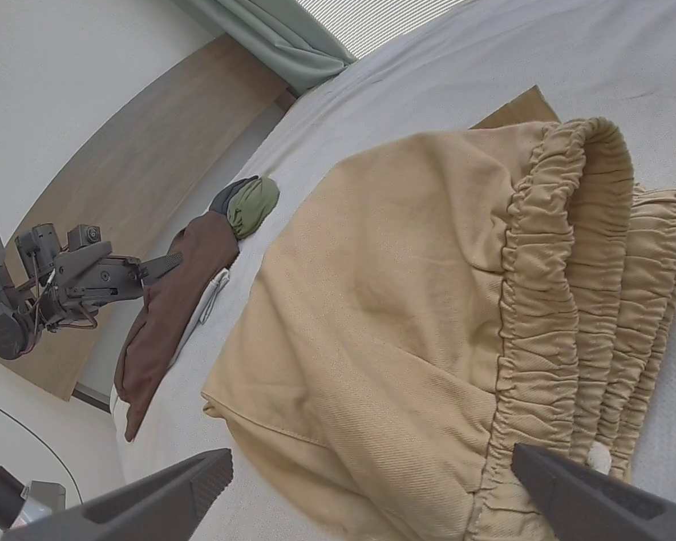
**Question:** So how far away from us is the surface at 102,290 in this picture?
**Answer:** About 11.1 inches.

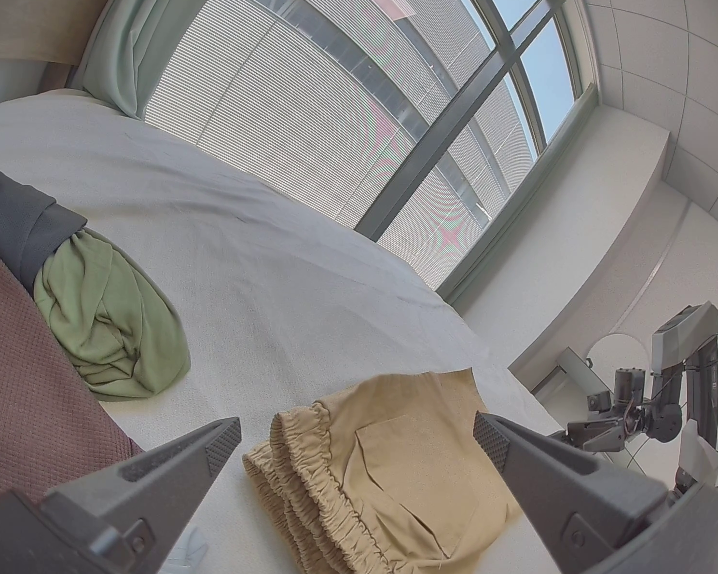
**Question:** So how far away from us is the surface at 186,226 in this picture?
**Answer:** About 12.2 inches.

